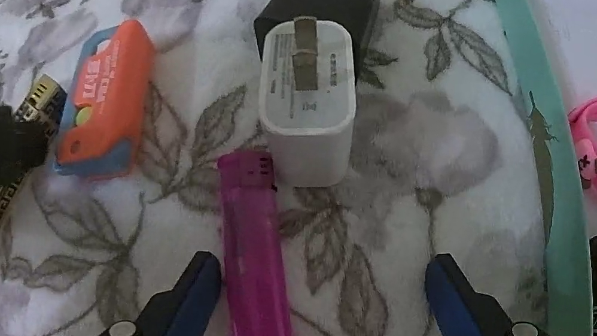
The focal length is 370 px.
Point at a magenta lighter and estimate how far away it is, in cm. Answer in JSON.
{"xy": [256, 271], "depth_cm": 11.4}
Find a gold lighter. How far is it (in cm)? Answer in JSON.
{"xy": [44, 97], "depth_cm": 13.5}
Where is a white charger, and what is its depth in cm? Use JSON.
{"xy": [307, 103], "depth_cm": 10.3}
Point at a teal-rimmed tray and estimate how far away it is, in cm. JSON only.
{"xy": [523, 49], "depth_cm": 14.4}
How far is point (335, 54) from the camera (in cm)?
10.9
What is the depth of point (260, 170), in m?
0.128
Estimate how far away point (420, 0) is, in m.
0.175
